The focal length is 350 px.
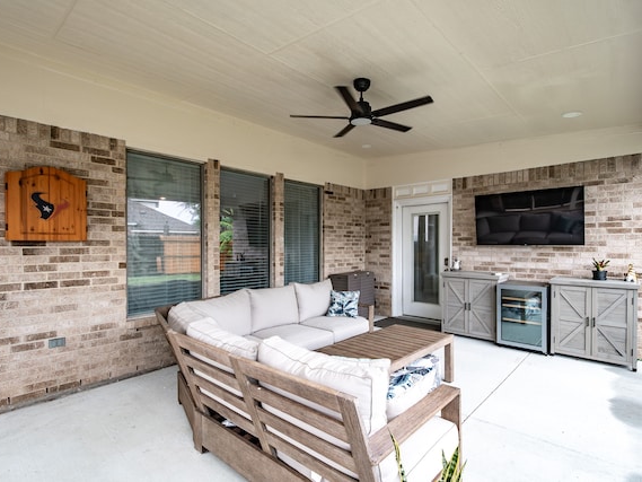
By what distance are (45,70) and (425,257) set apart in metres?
5.62

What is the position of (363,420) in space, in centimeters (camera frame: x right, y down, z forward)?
(17, 72, 141)

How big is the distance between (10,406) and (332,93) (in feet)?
13.4

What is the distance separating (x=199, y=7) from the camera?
236cm

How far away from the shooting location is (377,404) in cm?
144

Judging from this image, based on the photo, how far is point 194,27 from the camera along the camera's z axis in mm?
2590

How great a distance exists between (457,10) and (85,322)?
13.3ft

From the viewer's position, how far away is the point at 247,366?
1.69 metres

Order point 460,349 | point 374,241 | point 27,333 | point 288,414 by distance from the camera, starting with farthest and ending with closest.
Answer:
point 374,241
point 460,349
point 27,333
point 288,414

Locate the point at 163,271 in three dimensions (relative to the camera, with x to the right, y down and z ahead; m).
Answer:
(-1.80, 0.35, 4.03)

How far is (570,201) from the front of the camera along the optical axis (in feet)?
15.3

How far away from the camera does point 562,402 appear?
310 centimetres

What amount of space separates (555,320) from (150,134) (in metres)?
5.31

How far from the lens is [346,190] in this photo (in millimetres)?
6435

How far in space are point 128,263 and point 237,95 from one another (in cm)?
215

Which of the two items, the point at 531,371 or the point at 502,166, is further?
the point at 502,166

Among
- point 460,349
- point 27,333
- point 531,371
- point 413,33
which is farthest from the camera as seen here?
point 460,349

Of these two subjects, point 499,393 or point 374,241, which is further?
point 374,241

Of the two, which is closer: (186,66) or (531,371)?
(186,66)

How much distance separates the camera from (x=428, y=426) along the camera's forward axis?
182 cm

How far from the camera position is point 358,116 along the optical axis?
327 cm

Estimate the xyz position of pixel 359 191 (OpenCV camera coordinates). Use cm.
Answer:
(74, -96, 673)

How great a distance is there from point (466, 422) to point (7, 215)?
4.08m
